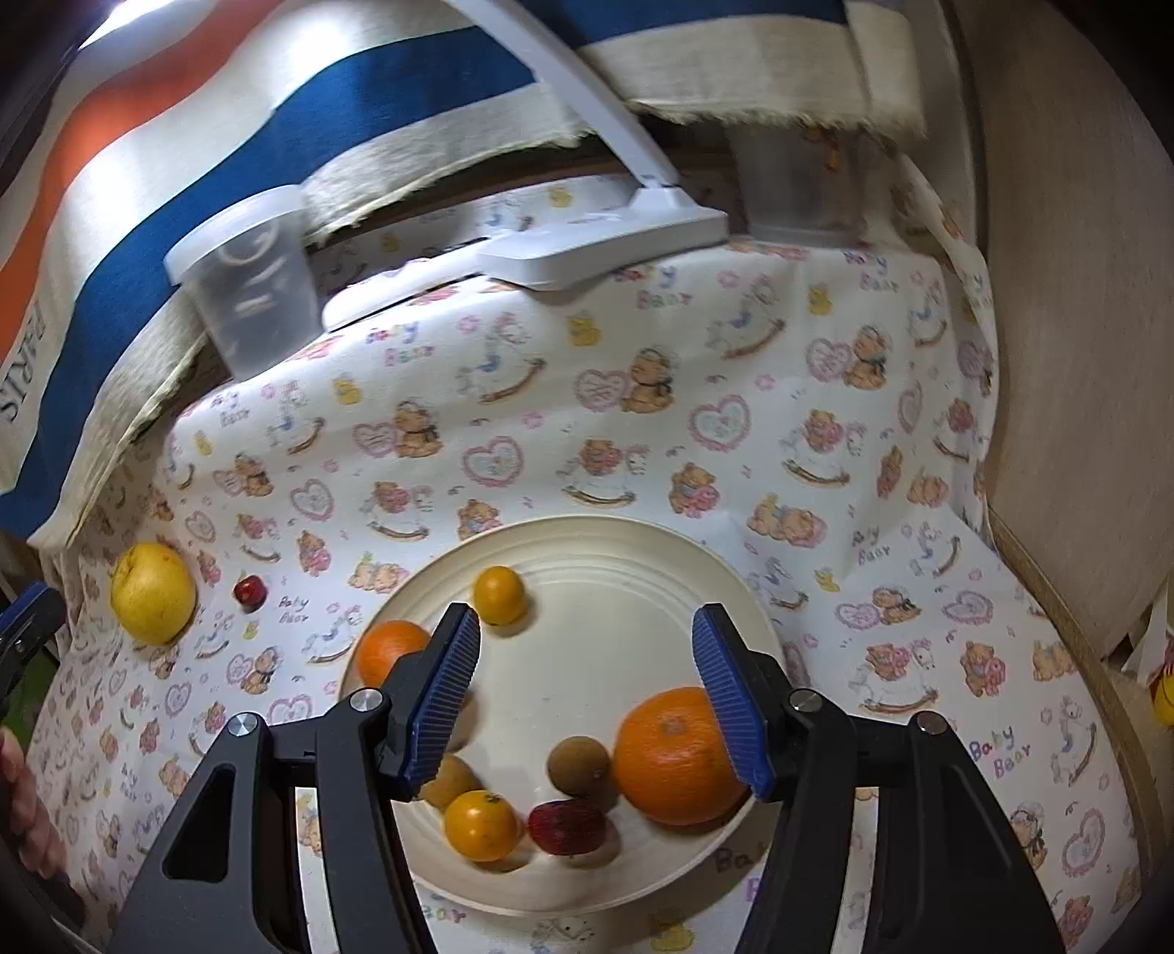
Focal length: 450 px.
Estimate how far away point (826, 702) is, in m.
0.071
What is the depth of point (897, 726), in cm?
6.5
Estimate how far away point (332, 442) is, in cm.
23.8
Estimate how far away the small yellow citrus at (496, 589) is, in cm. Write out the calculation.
Actual span ~ 3.0 cm
Opposite edges: (491, 567), (506, 625)
Apparent span = sqrt((506 - 491)**2 + (625 - 567)**2) = 60 px
Distance = focal length * actual span / apparent span = 450 * 3.0 / 60 = 22.5 cm
